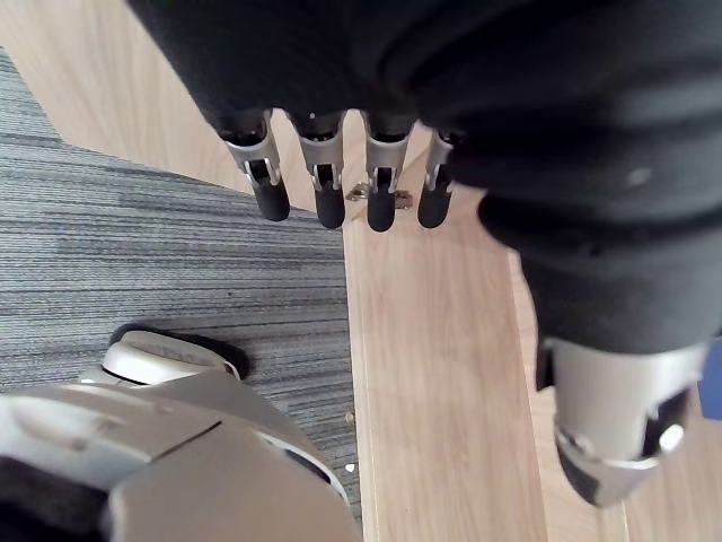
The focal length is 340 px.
Q1. Camera distance of the spot at pixel (293, 508), in centimeters? Leave out the unit.
A1. 12

Q2. From the camera, how far is the carpet at (170, 261), in centimeters? Leave out the unit.
A2. 54

Q3. Could you estimate how far the spot at pixel (86, 463) is from the camera, in centimeters? Leave out the unit.
A3. 10

Q4. Is the gap between the camera and the spot at pixel (75, 84) smaller than 20 cm? Answer yes or no.
A4. no

